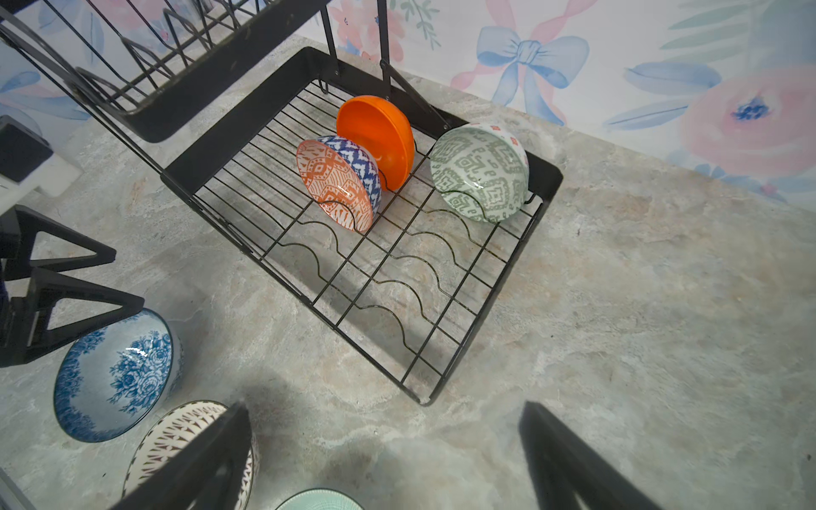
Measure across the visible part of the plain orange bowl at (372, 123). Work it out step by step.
Real size ≈ 10.2 cm
Opposite edges: (349, 99), (410, 170)
Apparent size = √((410 − 349)² + (170 − 99)²) = 94 px
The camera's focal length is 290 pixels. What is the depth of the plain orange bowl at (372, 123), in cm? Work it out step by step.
Distance from the camera = focal length × real size / apparent size = 290 × 10.2 / 94 = 31.5 cm
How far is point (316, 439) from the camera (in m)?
0.30
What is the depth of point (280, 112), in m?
0.48
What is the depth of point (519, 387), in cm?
30.5
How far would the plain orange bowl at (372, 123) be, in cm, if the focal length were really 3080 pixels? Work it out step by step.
Distance from the camera = focal length × real size / apparent size = 3080 × 10.2 / 94 = 334.2 cm
